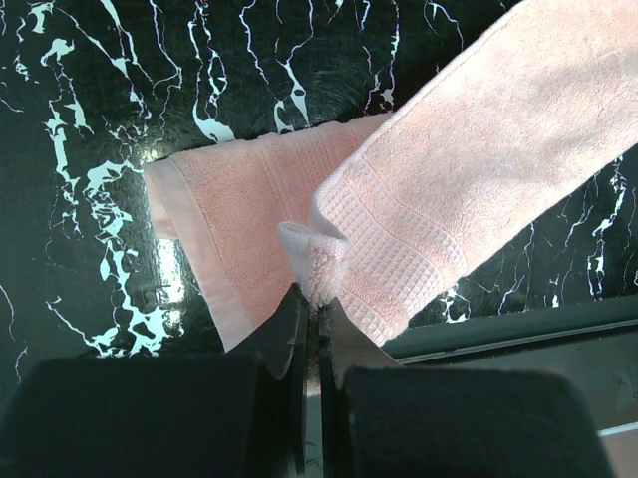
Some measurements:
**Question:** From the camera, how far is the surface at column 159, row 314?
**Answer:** 11.6 inches

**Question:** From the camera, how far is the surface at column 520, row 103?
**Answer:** 10.9 inches

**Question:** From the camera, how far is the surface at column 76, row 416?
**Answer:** 1.2 inches

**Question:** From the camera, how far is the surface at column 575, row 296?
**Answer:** 14.8 inches

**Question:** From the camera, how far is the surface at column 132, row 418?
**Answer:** 1.2 inches

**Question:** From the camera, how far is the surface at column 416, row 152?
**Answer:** 9.8 inches

